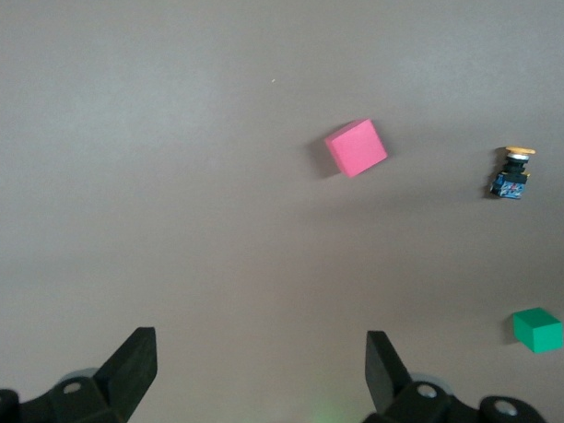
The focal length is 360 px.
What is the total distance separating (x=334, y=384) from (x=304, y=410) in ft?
0.256

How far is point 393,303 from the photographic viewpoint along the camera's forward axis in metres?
0.613

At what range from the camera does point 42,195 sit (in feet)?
1.792

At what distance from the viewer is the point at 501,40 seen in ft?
1.696

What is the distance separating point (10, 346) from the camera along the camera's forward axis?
1.985ft

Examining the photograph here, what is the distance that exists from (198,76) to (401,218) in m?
0.380

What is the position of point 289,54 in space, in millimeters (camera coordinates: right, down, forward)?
(11, -224, 511)

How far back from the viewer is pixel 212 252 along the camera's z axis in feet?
1.897

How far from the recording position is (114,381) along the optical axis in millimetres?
115

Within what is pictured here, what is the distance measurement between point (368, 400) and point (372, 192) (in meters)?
0.396

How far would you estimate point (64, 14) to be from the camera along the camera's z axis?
48.8cm

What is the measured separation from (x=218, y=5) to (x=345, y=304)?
49.8 centimetres

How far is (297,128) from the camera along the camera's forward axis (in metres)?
0.536

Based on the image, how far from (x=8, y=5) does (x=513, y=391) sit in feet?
3.391

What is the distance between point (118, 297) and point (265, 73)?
430 millimetres

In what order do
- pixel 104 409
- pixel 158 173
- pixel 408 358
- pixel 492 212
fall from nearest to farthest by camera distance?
pixel 104 409
pixel 158 173
pixel 492 212
pixel 408 358

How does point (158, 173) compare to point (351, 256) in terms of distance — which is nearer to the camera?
point (158, 173)

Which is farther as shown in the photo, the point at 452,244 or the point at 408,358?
the point at 408,358

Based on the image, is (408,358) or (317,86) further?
(408,358)

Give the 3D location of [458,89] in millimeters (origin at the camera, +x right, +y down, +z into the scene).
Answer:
(264, -182, 532)

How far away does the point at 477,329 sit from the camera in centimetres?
63.2

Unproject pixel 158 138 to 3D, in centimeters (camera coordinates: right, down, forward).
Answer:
(-18.3, -10.8, 53.2)

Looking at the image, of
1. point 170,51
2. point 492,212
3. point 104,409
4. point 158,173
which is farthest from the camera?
point 492,212
